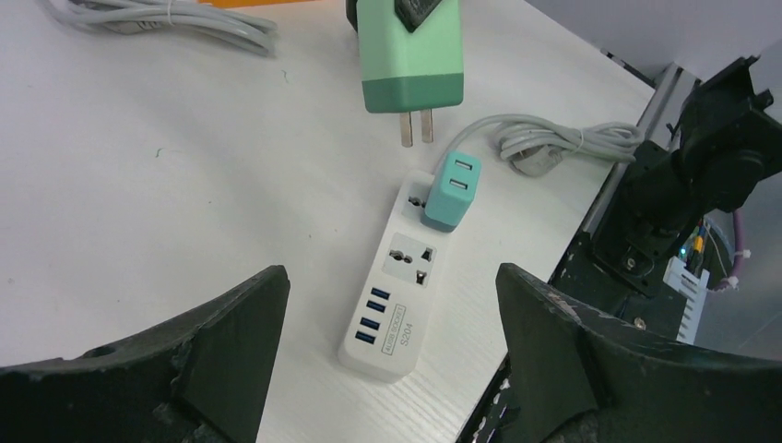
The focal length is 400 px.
<question>Raising the minimum range of a depth filter until one of the socket strip @ (401, 295) or the green plug @ (411, 55) is dropped, which goes first?</question>
<answer>the green plug</answer>
<question>Under the convention that brightness falls off with distance from the lens in a depth image, which object shows up more dimly, the green plug @ (411, 55) or the socket strip @ (401, 295)?</question>
<answer>the socket strip</answer>
